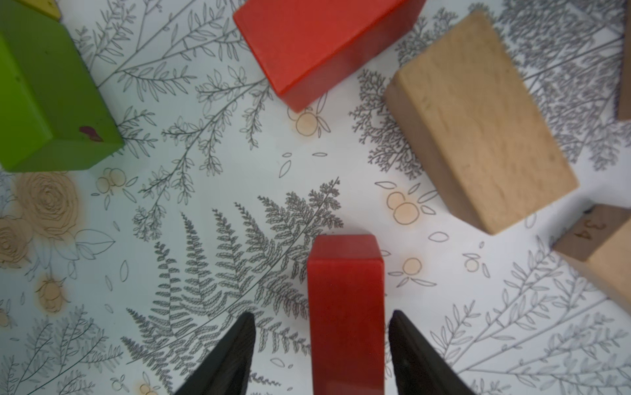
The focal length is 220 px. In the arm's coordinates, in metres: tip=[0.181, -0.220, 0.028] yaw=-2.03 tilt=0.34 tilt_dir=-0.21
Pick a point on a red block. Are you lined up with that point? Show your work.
Red block: at (345, 264)
Going straight down, the gripper lands at: (319, 321)
Offset right in the picture ≈ 0.010 m
Offset up in the picture ≈ 0.029 m
Picture right, in the arm's axes = (cos(yaw), sin(yaw)) = (cos(-2.03), sin(-2.03)) = (-0.443, -0.896)
Picture up, in the arm's axes = (-sin(yaw), cos(yaw)) = (0.896, -0.443)
Move = offset right × picture right + offset up × picture up = 0.010 × (-0.443, -0.896) + 0.029 × (0.896, -0.443) = (0.022, -0.022) m
Target = tip + move = (0.181, -0.220) + (0.022, -0.022) = (0.203, -0.242) m
Length of the move = √(0.022² + (-0.022)²) = 0.031 m
Lined up (within 0.02 m)? 0.031 ≥ 0.02, so no
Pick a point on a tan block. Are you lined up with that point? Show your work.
Tan block: at (461, 104)
Going straight down, the gripper lands at: (319, 321)
Offset right in the picture ≈ 0.044 m
Offset up in the picture ≈ 0.080 m
Picture right, in the arm's axes = (cos(yaw), sin(yaw)) = (cos(-2.03), sin(-2.03)) = (-0.443, -0.896)
Picture up, in the arm's axes = (-sin(yaw), cos(yaw)) = (0.896, -0.443)
Move = offset right × picture right + offset up × picture up = 0.044 × (-0.443, -0.896) + 0.080 × (0.896, -0.443) = (0.052, -0.075) m
Target = tip + move = (0.181, -0.220) + (0.052, -0.075) = (0.233, -0.295) m
Length of the move = √(0.052² + (-0.075)²) = 0.091 m
Lined up (within 0.02 m)? 0.091 ≥ 0.02, so no
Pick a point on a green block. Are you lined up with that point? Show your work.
Green block: at (58, 129)
Going straight down, the gripper lands at: (319, 321)
Offset right in the picture ≈ -0.105 m
Offset up in the picture ≈ 0.076 m
Picture right, in the arm's axes = (cos(yaw), sin(yaw)) = (cos(-2.03), sin(-2.03)) = (-0.443, -0.896)
Picture up, in the arm's axes = (-sin(yaw), cos(yaw)) = (0.896, -0.443)
Move = offset right × picture right + offset up × picture up = -0.105 × (-0.443, -0.896) + 0.076 × (0.896, -0.443) = (0.115, 0.060) m
Target = tip + move = (0.181, -0.220) + (0.115, 0.060) = (0.296, -0.160) m
Length of the move = √(0.115² + 0.060²) = 0.130 m
Lined up (within 0.02 m)? 0.130 ≥ 0.02, so no
